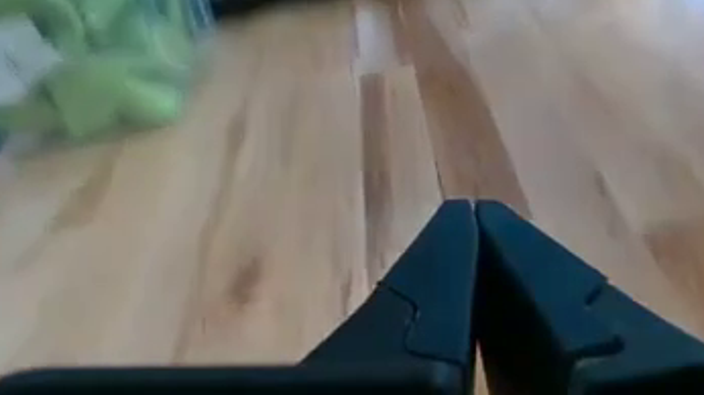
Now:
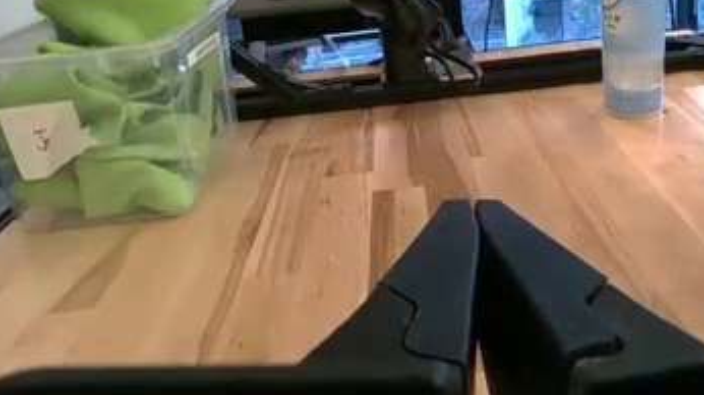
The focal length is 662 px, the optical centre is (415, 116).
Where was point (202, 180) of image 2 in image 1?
[183, 87]
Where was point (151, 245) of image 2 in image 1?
[139, 156]
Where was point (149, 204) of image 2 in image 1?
[132, 118]
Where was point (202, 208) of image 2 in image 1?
[187, 115]
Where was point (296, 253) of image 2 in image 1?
[286, 147]
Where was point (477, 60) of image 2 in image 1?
out of view
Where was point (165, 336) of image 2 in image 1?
[162, 243]
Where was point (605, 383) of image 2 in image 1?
on the gripper
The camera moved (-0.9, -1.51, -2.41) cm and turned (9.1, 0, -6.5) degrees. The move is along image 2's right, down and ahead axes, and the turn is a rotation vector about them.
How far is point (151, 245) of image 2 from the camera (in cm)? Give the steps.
In image 1: (139, 156)
Lens distortion: small
With the camera's turn undone = (139, 156) rotated by (-9.1, 0, 6.5) degrees = (125, 231)
Parallax in x = 125 − 151 = -26 px
Pixels from centre = 125 − 415 = -290 px
Depth = (focal length × move right − pixels from centre × move ahead) / parallax = (662 × (-0.9) − (-290) × (-2.41)) / (-26) = (-595.8 − 698.9) / (-26) = -1294.7 / (-26) = 49.8 cm
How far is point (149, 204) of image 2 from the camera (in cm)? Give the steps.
In image 1: (132, 118)
Lens distortion: small
With the camera's turn undone = (132, 118) rotated by (-9.1, 0, 6.5) degrees = (125, 191)
Parallax in x = 125 − 149 = -24 px
Pixels from centre = 125 − 415 = -290 px
Depth = (focal length × move right − pixels from centre × move ahead) / parallax = (662 × (-0.9) − (-290) × (-2.41)) / (-24) = (-595.8 − 698.9) / (-24) = -1294.7 / (-24) = 53.9 cm
